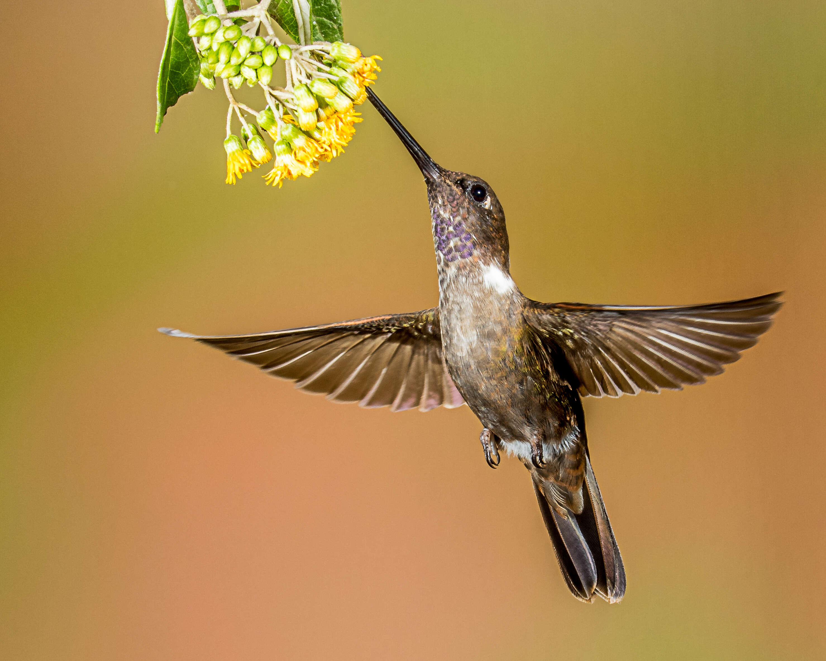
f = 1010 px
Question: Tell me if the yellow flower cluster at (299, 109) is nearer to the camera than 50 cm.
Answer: Yes.

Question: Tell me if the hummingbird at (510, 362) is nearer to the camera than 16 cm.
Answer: No.

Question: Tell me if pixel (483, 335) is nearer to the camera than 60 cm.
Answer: Yes.

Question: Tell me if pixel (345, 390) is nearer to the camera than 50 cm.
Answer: Yes.

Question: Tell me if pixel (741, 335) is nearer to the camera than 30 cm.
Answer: Yes.

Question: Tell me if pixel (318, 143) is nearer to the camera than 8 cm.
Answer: No.

